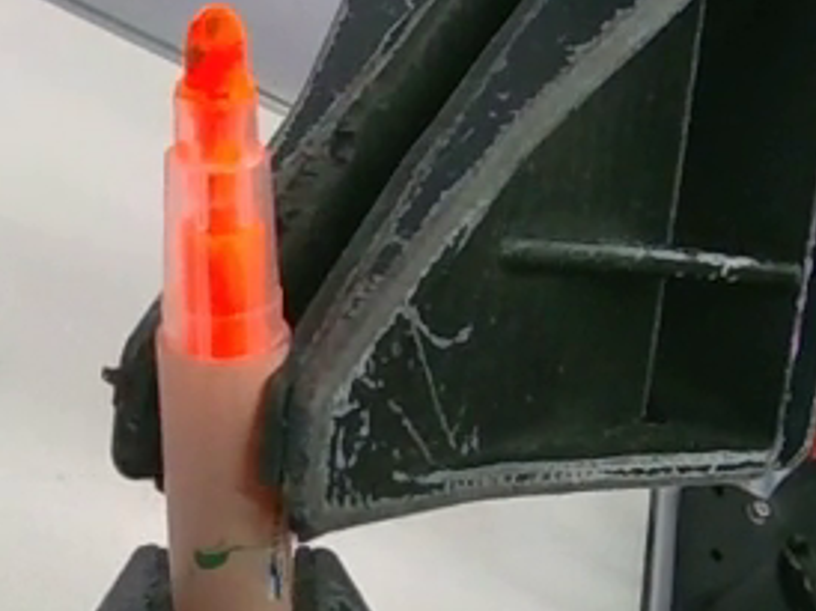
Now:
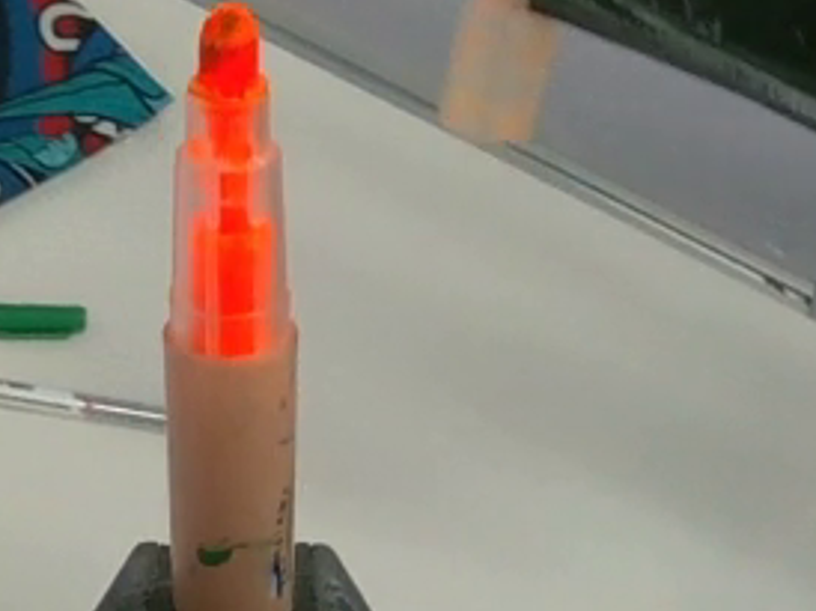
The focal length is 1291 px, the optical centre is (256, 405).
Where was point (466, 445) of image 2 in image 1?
hidden
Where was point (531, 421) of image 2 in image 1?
hidden
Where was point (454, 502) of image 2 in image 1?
hidden
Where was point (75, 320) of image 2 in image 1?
out of view
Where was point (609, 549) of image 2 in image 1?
hidden
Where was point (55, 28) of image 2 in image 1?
out of view
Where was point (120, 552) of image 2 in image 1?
out of view
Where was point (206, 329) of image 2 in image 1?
moved
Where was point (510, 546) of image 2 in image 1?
hidden
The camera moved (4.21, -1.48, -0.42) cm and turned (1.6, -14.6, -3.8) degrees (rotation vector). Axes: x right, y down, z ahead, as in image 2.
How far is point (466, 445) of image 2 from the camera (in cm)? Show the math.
In image 1: hidden, so can't triangulate
Depth: about 55.4 cm
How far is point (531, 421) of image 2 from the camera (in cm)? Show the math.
In image 1: hidden, so can't triangulate
Depth: about 56.9 cm
